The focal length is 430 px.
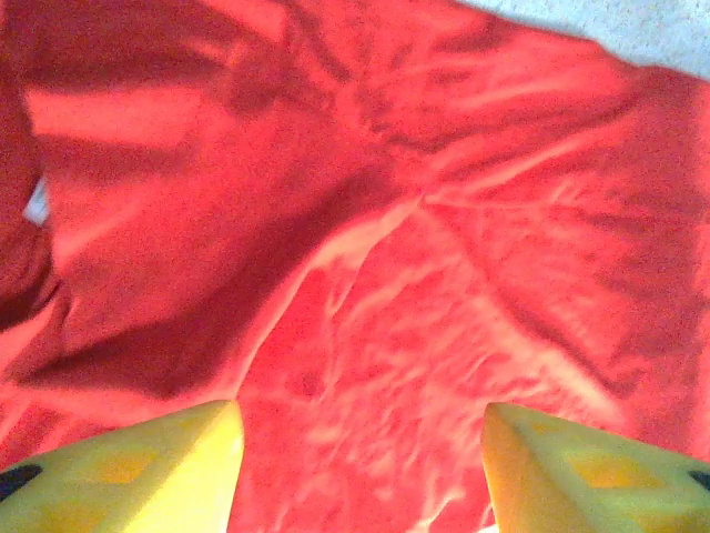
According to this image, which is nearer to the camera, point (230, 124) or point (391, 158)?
point (230, 124)

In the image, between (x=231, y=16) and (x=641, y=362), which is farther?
(x=641, y=362)

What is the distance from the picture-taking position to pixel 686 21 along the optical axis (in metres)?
0.340

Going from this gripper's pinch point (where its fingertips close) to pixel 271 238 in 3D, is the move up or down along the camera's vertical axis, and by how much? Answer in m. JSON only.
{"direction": "up", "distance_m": 0.048}

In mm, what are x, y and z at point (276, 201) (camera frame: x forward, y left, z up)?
(225, 41, 33)

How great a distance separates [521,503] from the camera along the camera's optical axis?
72 millimetres

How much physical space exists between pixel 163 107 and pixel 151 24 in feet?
0.118

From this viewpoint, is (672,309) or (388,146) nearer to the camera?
(388,146)

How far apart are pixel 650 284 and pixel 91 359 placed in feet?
1.328

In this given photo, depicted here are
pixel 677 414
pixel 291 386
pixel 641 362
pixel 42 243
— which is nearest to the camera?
pixel 42 243

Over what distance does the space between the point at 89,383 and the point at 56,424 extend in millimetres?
23

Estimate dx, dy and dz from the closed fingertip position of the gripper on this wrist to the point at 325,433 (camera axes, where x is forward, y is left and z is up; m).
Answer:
(0.161, 0.019, -0.064)

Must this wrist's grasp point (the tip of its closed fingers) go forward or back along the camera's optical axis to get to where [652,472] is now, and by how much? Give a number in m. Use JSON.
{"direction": "back", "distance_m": 0.030}

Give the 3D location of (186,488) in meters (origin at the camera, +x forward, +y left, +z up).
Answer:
(0.066, 0.026, -0.034)

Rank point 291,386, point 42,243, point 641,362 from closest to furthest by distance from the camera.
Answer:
1. point 42,243
2. point 291,386
3. point 641,362

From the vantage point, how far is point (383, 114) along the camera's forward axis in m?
0.246

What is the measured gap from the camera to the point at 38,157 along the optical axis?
18.4 centimetres

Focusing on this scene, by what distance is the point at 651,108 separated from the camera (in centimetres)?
33.6

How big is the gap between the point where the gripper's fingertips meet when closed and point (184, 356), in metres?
0.143

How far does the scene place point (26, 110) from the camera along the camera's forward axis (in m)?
0.181

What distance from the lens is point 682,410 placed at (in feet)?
1.301

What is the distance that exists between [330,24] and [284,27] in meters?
0.025

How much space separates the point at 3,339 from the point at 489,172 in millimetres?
274

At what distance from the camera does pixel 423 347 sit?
0.900 ft

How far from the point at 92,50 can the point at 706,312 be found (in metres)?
0.505

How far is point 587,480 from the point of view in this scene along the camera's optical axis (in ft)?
0.230

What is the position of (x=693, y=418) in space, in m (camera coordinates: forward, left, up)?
(0.405, -0.322, -0.144)
